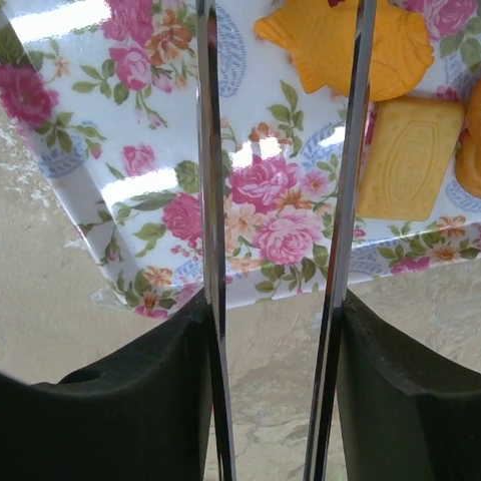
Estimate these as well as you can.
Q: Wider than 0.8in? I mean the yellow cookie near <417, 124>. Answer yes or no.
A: Yes
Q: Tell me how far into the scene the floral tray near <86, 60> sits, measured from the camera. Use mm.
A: Around 167mm.
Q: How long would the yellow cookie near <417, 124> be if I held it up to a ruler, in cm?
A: It comes to about 5.4cm.
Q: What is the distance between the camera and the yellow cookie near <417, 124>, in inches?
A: About 6.9in.
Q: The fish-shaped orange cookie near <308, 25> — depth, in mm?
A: Looks like 150mm.
